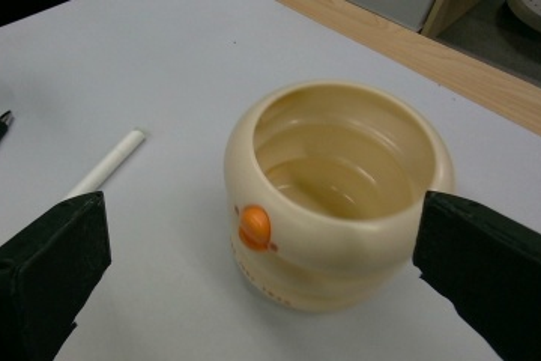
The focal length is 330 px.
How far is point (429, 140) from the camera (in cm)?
14.2
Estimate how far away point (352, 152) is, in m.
0.190
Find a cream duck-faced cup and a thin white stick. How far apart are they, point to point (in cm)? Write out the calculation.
Cream duck-faced cup: at (338, 158), depth ≈ 19.7 cm
Thin white stick: at (132, 139), depth ≈ 26.7 cm
Difference across the image ≈ 14.7 cm
Depth difference = 26.7 − 19.7 = 7.0 cm
Distance = √(difference across the image² + depth difference²) = √(14.7² + 7.0²) = 16.3 cm
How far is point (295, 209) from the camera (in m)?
0.125
